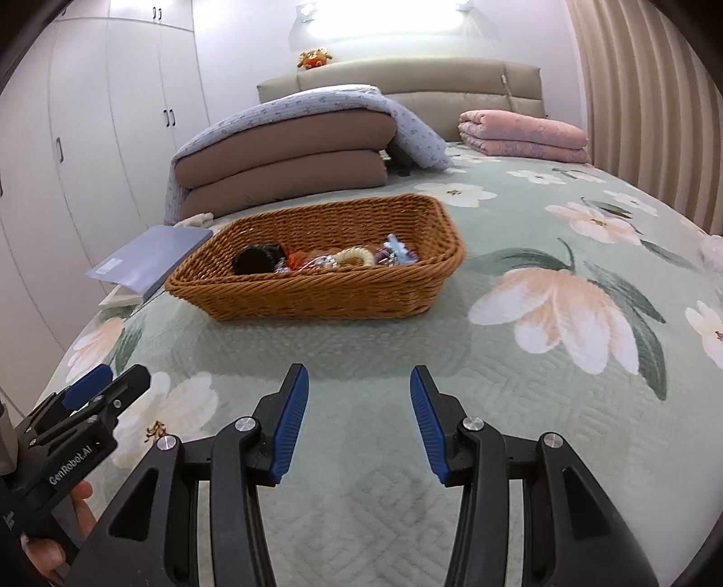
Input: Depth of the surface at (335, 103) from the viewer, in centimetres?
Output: Around 56.6 cm.
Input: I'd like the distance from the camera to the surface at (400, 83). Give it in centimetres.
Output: Maybe 128.4 cm.
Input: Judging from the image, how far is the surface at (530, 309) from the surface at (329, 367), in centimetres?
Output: Close to 18.5 cm.
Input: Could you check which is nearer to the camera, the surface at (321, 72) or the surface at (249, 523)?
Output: The surface at (249, 523) is closer to the camera.
